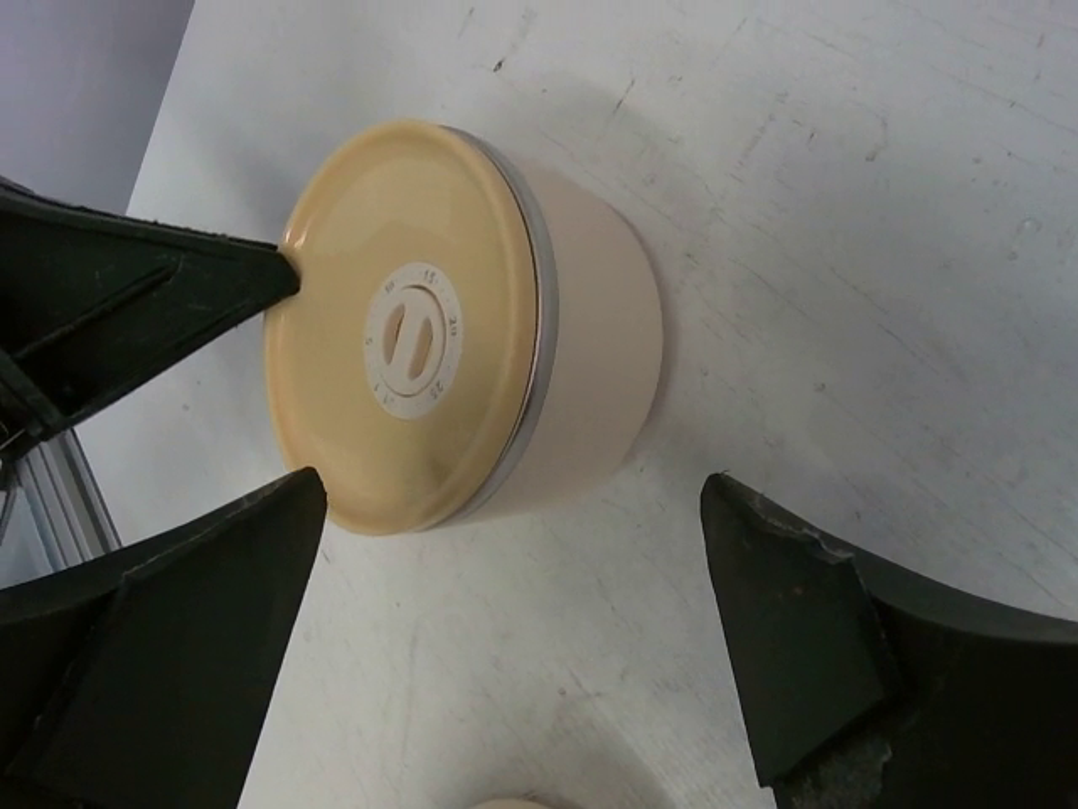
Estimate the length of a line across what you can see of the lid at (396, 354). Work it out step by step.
Physical span ≈ 11.1 cm
Endpoints: (368, 534), (433, 126)
Span in the image = √((433 − 368)² + (534 − 126)²) = 413 px
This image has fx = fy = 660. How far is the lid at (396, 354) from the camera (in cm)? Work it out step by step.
Depth = focal length × physical span ÷ span in the image = 660 × 11.1 ÷ 413 = 17.7 cm
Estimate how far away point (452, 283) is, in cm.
16.6
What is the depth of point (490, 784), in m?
0.256
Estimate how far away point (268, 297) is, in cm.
21.1
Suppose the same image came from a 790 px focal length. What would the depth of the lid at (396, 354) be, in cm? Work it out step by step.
Depth = focal length × physical span ÷ span in the image = 790 × 11.1 ÷ 413 = 21.2 cm
